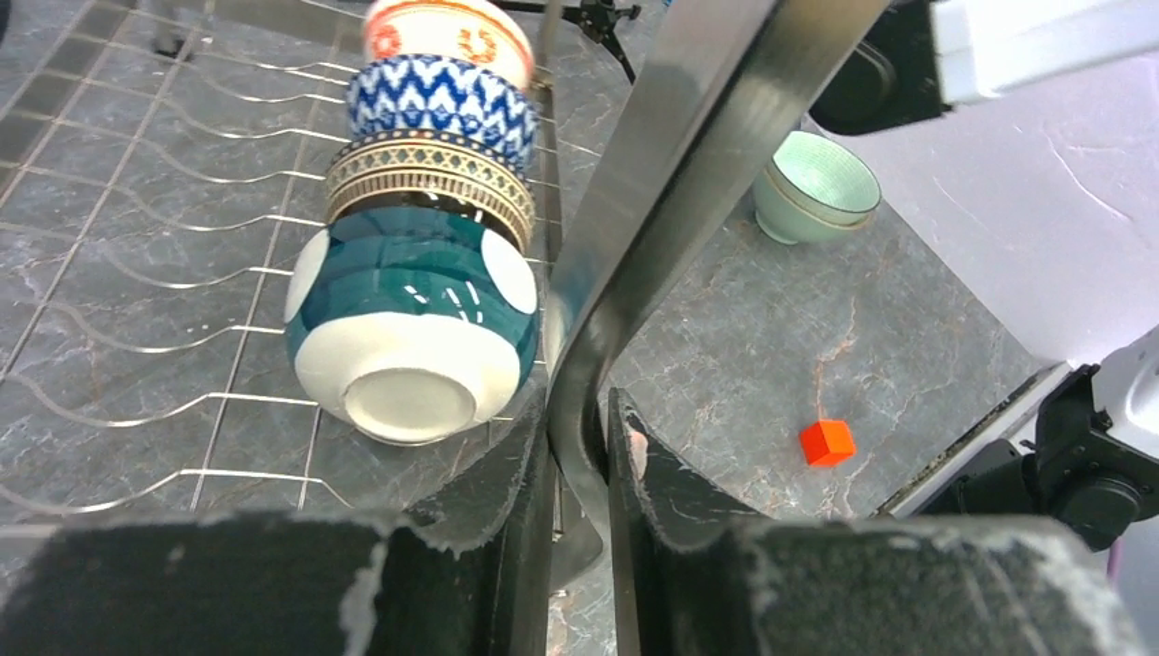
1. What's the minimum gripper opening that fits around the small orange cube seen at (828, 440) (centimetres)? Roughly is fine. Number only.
4
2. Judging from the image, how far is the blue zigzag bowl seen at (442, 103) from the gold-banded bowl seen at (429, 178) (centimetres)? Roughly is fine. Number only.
4
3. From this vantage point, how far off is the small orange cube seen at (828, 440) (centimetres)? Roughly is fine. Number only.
42
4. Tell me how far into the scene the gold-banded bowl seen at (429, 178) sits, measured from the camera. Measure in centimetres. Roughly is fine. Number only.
23
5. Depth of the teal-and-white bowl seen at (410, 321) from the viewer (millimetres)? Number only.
204
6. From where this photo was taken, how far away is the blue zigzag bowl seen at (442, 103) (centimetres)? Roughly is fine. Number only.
24
